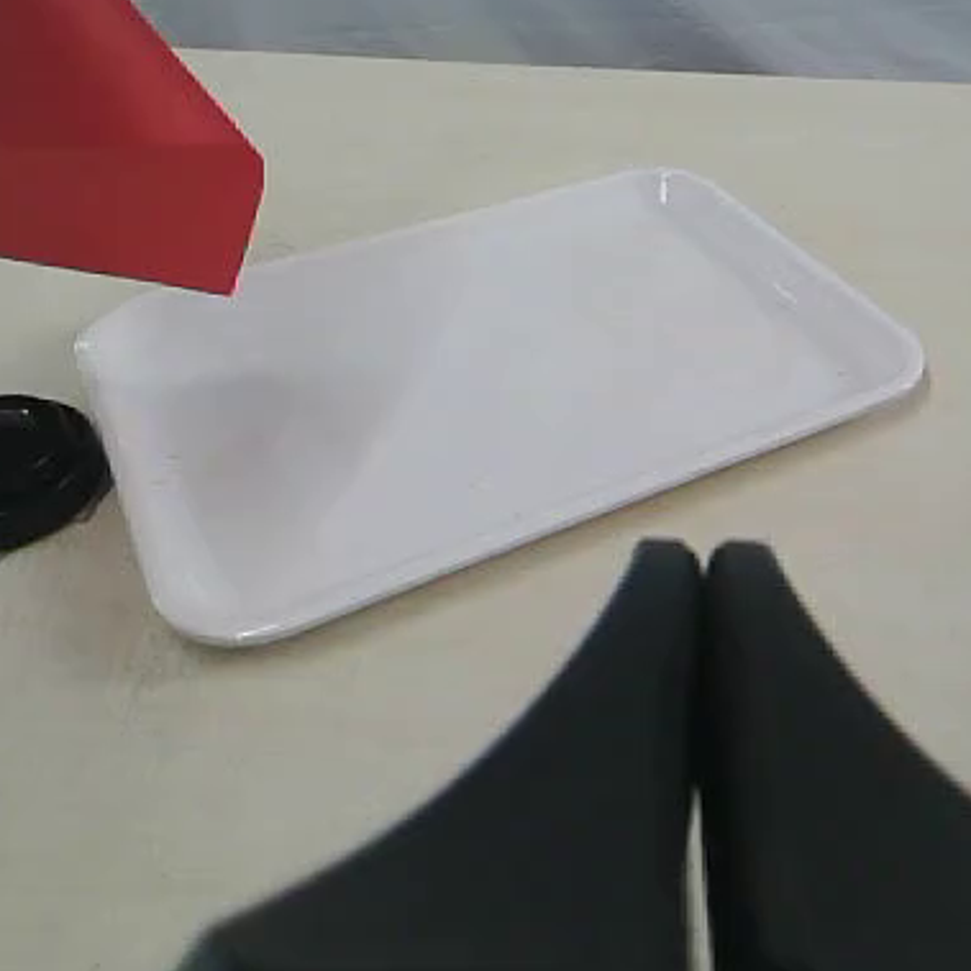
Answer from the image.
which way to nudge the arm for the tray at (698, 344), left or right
Hmm, right.
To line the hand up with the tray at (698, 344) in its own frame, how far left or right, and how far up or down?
Shift 1.2 cm right and 10.0 cm down.
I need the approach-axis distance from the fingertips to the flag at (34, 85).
23.9 cm more.
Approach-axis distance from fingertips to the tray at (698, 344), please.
33.4 cm ahead.
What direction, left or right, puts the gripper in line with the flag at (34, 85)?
Left, judging by the image.
